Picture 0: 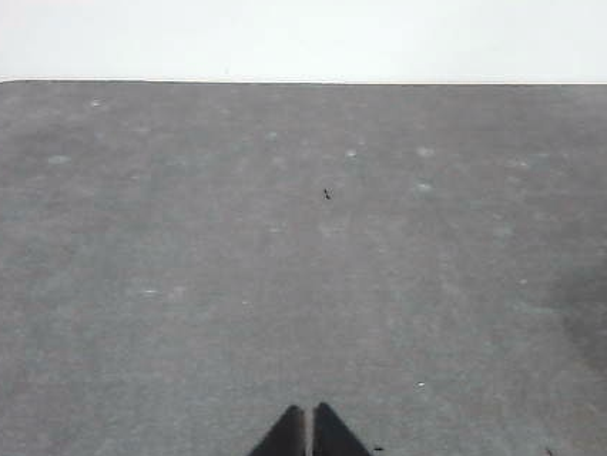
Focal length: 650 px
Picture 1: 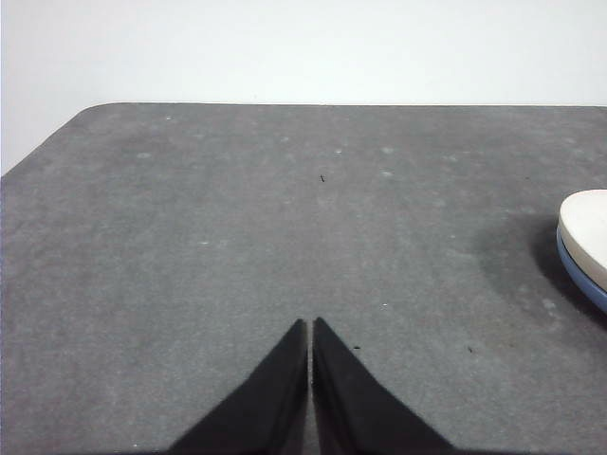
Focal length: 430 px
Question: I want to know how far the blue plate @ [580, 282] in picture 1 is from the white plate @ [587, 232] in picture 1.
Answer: I'd say 0.071 meters.

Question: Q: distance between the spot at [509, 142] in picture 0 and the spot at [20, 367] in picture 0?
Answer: Around 0.445 meters, point to point.

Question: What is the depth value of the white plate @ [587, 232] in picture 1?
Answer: Looks like 0.356 meters.

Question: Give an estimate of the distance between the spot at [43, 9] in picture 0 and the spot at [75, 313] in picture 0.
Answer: roughly 0.435 meters

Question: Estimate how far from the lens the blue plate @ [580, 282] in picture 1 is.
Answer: Approximately 0.306 meters.

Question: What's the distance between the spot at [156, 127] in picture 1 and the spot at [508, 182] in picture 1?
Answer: 0.458 meters or so.

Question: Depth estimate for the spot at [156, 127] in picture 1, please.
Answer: The spot at [156, 127] in picture 1 sits about 0.596 meters away.

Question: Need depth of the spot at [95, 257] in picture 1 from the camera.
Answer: That's 0.343 meters.

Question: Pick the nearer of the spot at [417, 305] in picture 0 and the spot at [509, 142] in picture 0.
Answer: The spot at [417, 305] in picture 0 is nearer the lens.

